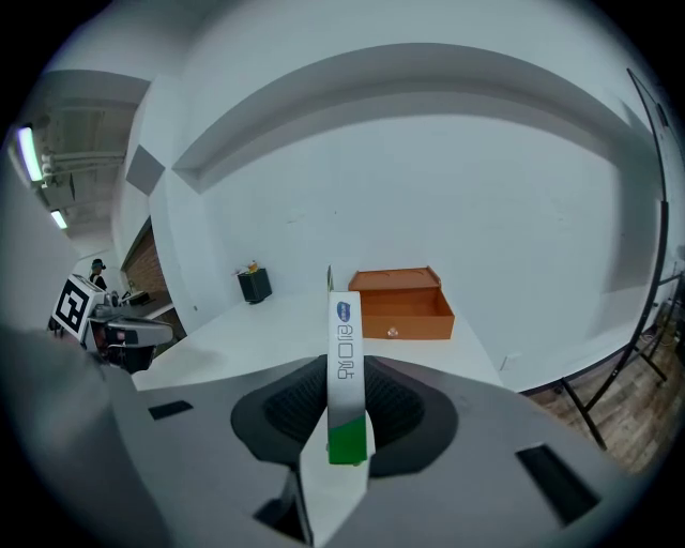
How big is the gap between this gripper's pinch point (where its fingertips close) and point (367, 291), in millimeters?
360

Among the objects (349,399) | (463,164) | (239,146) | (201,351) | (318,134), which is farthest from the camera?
(239,146)

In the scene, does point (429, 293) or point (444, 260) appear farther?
point (444, 260)

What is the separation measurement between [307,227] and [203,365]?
0.548 m

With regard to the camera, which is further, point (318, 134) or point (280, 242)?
point (280, 242)

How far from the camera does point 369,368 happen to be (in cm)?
9.3

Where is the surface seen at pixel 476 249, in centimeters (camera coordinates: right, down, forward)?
(45.3, -8.4, 45.7)

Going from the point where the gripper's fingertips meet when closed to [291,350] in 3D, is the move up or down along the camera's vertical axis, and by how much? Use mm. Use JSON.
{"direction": "down", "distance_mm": 125}

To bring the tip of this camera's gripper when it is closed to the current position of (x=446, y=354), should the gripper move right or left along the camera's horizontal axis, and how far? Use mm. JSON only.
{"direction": "right", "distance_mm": 203}

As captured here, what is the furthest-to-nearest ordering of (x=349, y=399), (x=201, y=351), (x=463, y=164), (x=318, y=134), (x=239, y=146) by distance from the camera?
(x=239, y=146) → (x=318, y=134) → (x=463, y=164) → (x=201, y=351) → (x=349, y=399)

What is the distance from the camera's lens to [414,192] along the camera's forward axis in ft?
1.514

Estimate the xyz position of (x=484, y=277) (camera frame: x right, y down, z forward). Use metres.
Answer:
(0.504, 0.012, 0.474)

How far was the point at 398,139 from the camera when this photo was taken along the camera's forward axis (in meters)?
0.421

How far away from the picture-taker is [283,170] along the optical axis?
548 mm

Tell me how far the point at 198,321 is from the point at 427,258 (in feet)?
3.829

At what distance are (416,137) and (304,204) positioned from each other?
455 millimetres

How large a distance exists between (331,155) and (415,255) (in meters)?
0.454

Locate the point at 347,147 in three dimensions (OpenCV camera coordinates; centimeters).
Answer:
(1.1, -43.5, 46.8)

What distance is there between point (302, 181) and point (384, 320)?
548 millimetres

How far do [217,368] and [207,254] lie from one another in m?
0.755

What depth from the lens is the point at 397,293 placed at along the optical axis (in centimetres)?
44.2

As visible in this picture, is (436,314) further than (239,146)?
No

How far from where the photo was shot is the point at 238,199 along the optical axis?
640mm

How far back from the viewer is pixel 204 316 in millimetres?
746

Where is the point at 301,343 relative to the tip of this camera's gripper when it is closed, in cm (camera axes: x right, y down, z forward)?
(-9.7, 11.5, 26.5)

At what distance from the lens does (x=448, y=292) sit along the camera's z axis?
52.3 centimetres

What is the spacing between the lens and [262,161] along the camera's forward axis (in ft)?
1.823
